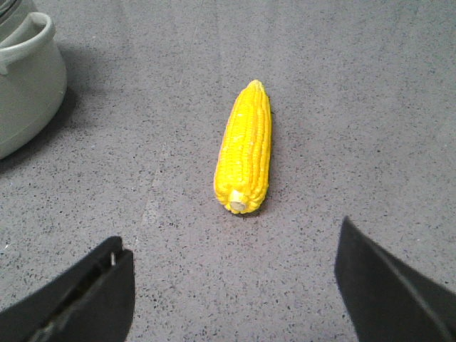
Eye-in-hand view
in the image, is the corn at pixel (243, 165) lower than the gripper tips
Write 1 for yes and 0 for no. 0
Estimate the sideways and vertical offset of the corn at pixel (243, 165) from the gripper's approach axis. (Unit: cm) 1.1 right, 4.2 down
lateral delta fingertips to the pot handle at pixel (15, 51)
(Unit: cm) 18.9 left
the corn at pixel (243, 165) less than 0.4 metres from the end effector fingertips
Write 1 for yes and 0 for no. 1
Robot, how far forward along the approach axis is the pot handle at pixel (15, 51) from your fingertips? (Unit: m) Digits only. 0.225
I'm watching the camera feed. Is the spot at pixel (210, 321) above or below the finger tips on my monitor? below
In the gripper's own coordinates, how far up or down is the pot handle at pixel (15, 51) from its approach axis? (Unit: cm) 5.3 up
